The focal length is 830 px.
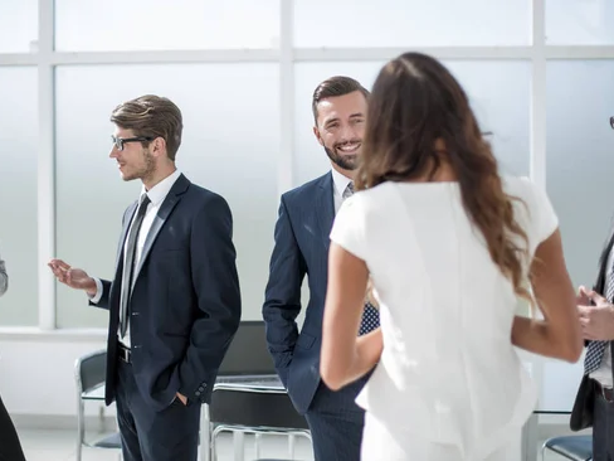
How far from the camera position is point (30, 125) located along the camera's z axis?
601 cm

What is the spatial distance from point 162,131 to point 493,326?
1714mm

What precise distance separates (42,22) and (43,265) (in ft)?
5.69

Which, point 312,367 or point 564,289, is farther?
point 312,367

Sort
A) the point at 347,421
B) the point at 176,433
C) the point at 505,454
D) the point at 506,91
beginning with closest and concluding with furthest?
the point at 505,454
the point at 347,421
the point at 176,433
the point at 506,91

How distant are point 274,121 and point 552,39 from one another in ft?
6.51

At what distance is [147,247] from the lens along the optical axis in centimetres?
283

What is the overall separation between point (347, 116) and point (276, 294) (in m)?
0.60

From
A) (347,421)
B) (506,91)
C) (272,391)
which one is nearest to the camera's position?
(347,421)

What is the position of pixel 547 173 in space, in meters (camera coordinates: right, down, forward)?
(1.66, -0.39, 5.73)

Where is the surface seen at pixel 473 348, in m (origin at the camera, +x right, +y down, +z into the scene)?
(0.31, 0.22, 1.56)

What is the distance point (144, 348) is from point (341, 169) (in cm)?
92

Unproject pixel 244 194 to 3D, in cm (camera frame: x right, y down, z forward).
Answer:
(-44, -26, 588)

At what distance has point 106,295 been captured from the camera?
125 inches

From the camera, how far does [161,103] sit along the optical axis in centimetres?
299

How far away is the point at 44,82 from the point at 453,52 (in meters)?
2.88

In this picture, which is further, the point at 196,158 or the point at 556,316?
the point at 196,158

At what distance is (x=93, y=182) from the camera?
5972mm

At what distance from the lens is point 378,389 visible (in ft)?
5.29

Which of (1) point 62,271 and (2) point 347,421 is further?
(1) point 62,271

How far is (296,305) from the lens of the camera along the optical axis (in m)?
2.60

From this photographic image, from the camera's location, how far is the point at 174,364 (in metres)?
2.82

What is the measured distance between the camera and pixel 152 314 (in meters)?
2.81
